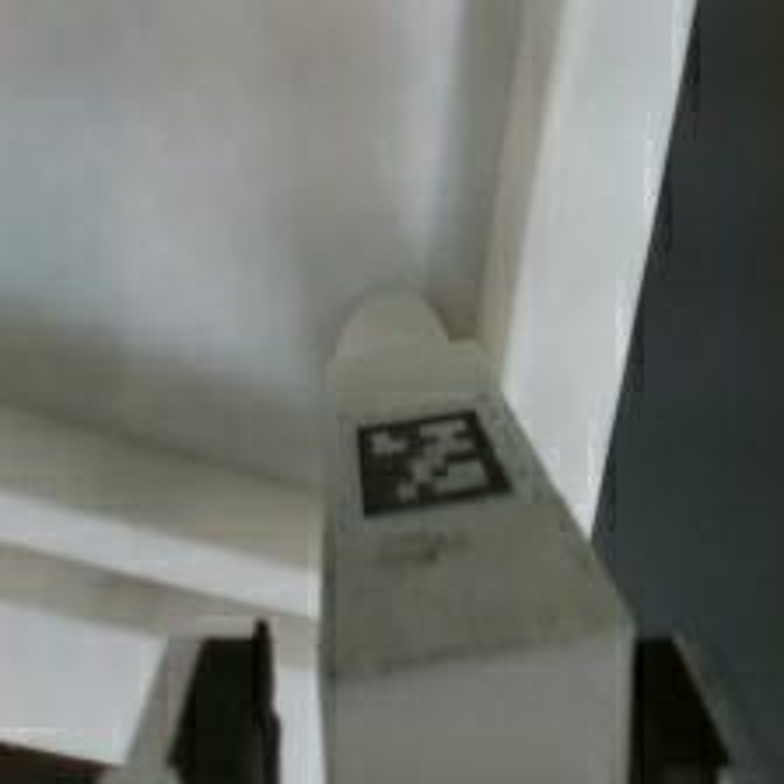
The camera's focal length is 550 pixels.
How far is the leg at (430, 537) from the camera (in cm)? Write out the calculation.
Real size ≈ 3.2 cm
Edge pixels: (327, 537), (582, 537)
Apparent size = 582 - 327 = 255 px
Depth = focal length · real size / apparent size = 550 · 3.2 / 255 = 6.9 cm
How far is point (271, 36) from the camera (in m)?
0.127
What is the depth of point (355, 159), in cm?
13.3
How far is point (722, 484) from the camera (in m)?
0.165
